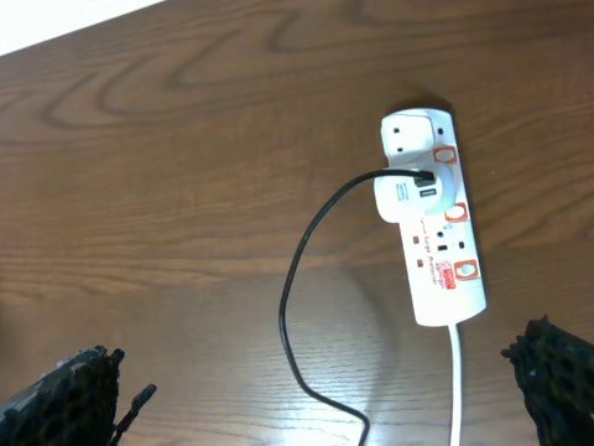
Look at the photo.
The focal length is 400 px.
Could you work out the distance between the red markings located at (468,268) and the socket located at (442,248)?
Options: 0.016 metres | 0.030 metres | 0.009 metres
0.030 metres
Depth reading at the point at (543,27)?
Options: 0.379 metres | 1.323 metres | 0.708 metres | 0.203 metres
0.379 metres
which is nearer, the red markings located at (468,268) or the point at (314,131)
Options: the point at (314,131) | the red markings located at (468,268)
the red markings located at (468,268)
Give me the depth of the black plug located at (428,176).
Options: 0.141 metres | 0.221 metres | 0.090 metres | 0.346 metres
0.346 metres
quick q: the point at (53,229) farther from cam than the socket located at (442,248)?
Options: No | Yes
Yes
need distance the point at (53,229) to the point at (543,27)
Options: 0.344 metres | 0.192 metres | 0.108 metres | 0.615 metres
0.615 metres
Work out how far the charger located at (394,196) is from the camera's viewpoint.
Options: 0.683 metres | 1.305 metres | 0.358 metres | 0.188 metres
0.358 metres
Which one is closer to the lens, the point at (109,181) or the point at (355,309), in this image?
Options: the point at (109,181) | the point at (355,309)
the point at (355,309)
